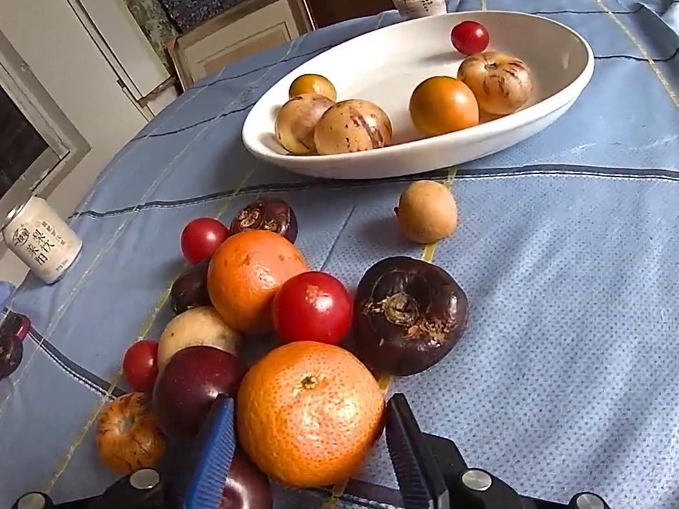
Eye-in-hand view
### Sweeping upward from the bottom border of the picture, would the tangerine seen at x=308, y=406 be reached before the small tan longan seen at x=426, y=212?
Yes.

### Which way should a wrist camera swing, left or right, to re-center its view from the red tomato seen at x=311, y=308 to the small tan longan seen at x=426, y=212?
Right.

### If the image were rotated 180 degrees in its own plane, which side of the small tan longan seen at x=426, y=212 would the tangerine seen at x=308, y=406 be on, left or right?
Right.

### Is it true that the tangerine seen at x=308, y=406 is closer to the camera than the small tan longan seen at x=426, y=212?
Yes.

